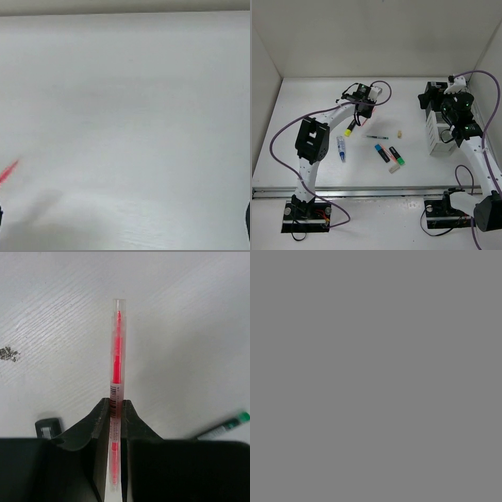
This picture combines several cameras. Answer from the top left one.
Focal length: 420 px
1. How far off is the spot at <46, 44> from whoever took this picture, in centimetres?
64.5 centimetres
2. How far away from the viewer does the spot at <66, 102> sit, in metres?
0.571 metres
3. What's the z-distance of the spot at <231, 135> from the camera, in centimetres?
47.9 centimetres
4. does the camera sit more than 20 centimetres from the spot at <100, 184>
Yep
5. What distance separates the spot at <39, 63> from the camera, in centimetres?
62.7 centimetres
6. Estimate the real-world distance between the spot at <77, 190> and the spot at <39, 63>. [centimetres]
22.8 centimetres
